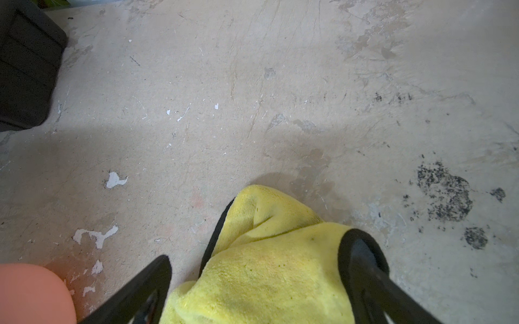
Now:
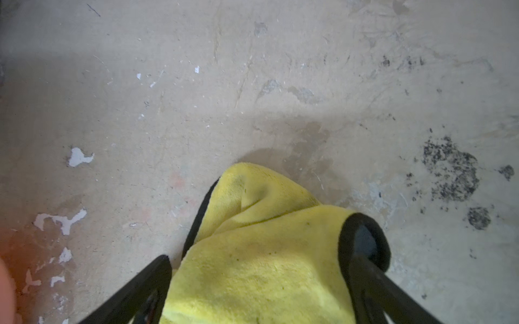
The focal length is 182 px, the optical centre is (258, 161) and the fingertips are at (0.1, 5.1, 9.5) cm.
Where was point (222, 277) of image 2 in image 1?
[238, 285]
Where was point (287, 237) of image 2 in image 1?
[294, 251]
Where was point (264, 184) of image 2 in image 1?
[273, 203]
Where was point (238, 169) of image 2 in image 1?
[251, 191]
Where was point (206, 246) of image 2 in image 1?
[224, 257]
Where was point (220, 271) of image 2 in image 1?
[236, 279]
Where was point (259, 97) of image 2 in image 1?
[268, 128]
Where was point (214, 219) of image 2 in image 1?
[229, 235]
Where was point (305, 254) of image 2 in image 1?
[310, 266]
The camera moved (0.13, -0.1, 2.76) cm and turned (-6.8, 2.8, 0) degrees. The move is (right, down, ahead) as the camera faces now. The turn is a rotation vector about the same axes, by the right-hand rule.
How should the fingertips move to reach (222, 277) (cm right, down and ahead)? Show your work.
Match in image 1: (238, 285)
Lens distortion: small
Corrected for the turn = (238, 285) rotated by (6.8, -2.8, 0) degrees = (231, 256)
Disparity in y = 256 - 277 = -21 px
Pixels from centre = 256 - 161 = 95 px
Depth = (focal length * move down - pixels from centre * move ahead) / disparity = (182 * (-0.1) - 95 * 2.76) / (-21) = (-18.2 - 262.2) / (-21) = -280.4 / (-21) = 13.4 cm
Right of the camera ≈ -2.6 cm
Down from the camera ≈ 8.0 cm
Offset = (right, down, depth) - fingertips = (-2.6, 8.0, 13.4) - (0.1, 5.1, 9.5) = (-2.7, 2.9, 3.9) cm
Between the fingers? no
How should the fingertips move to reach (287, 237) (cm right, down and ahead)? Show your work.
Match in image 1: (294, 251)
Lens distortion: small, but non-square pixels can throw off triangulation
Estimated depth ≈ 14.1 cm
Right of the camera ≈ 2.3 cm
Down from the camera ≈ 5.5 cm
Offset = (right, down, depth) - fingertips = (2.3, 5.5, 14.1) - (0.1, 5.1, 9.5) = (2.2, 0.4, 4.6) cm
Between the fingers? no
